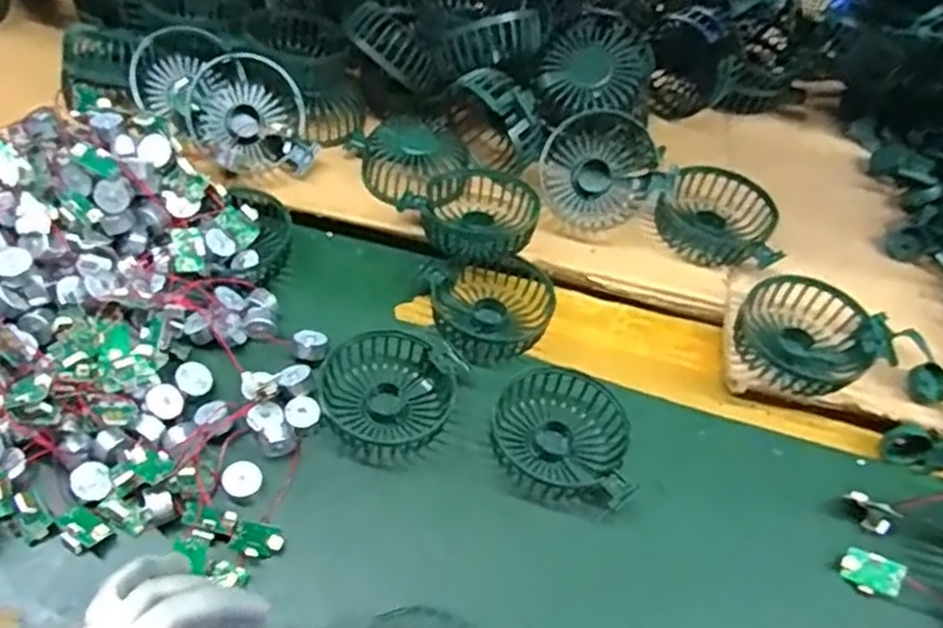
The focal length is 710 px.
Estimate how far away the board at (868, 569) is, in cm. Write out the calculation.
Edge pixels: (838, 560), (902, 587)
Actual size ≈ 4.2 cm
Size in the image = √((902 − 838)² + (587 − 560)²) = 69 px
Depth = focal length × actual size ÷ size in the image = 710 × 4.2 ÷ 69 = 43.2 cm
